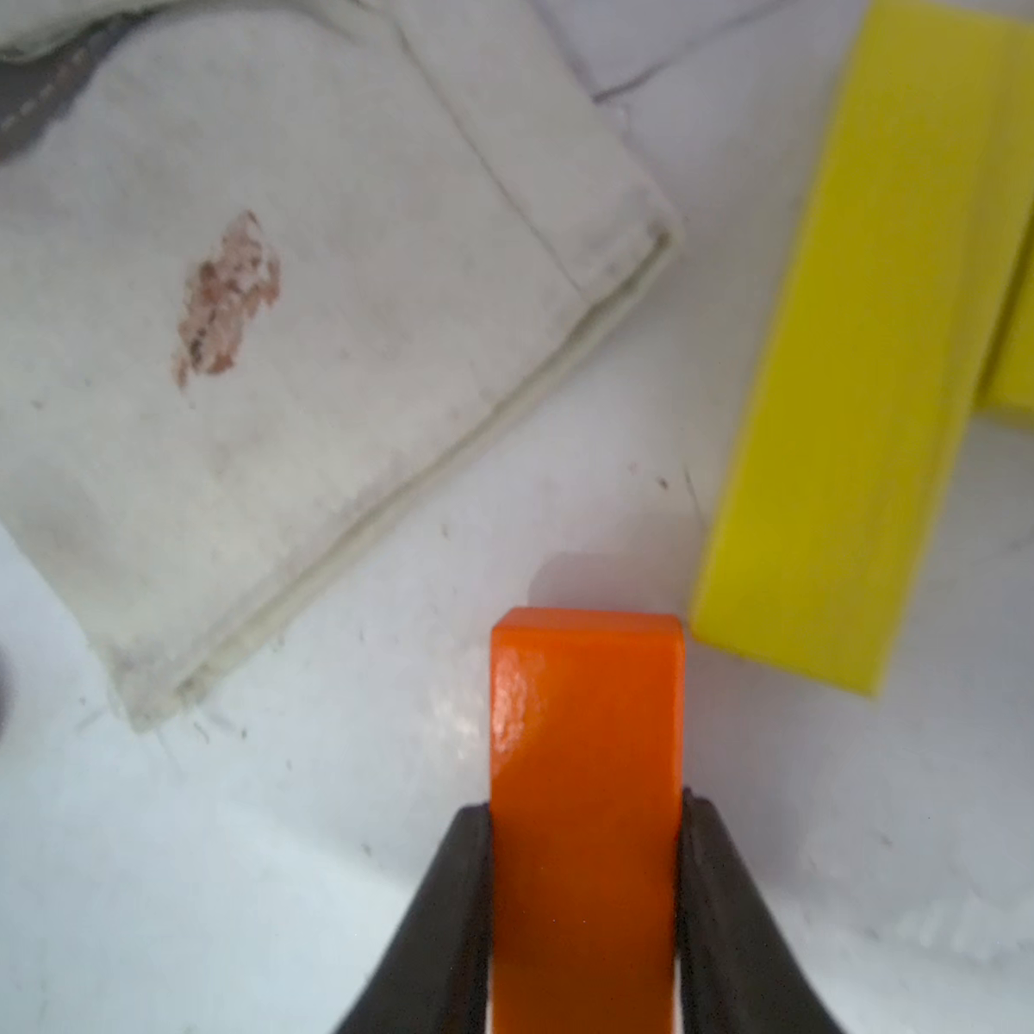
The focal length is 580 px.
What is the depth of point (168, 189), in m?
0.104
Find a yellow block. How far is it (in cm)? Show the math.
Location: (879, 341)
Opposite edges: (778, 303), (982, 368)
Size in the image = sqrt((982 - 778)**2 + (368 - 303)**2) = 214 px
Actual size ~ 3.0 cm
Depth = focal length * actual size / size in the image = 580 * 3.0 / 214 = 8.1 cm
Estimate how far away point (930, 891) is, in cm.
10.0
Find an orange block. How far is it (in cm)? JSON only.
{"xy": [586, 706], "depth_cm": 8.5}
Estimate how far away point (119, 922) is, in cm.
11.8
